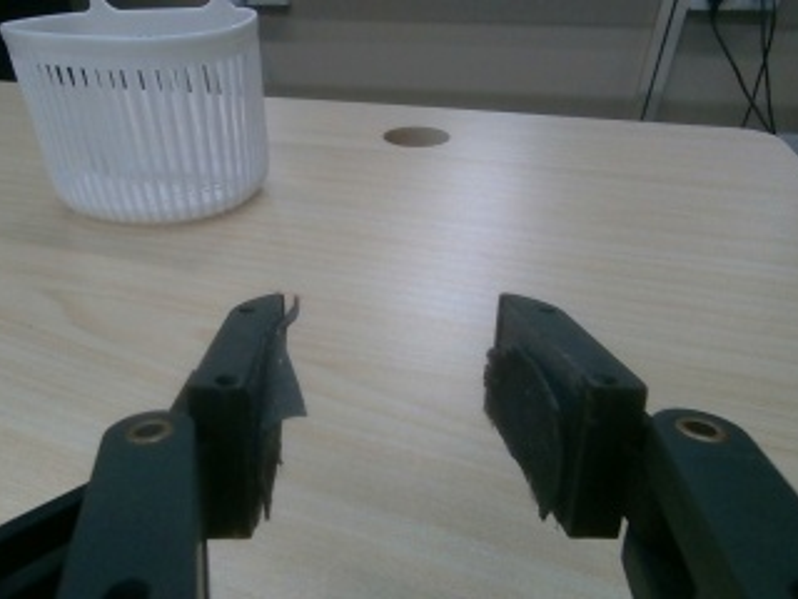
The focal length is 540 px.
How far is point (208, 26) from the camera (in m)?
0.32
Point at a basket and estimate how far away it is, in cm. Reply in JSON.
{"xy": [138, 78], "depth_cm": 24.6}
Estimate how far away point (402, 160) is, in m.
0.36
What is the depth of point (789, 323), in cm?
20.9
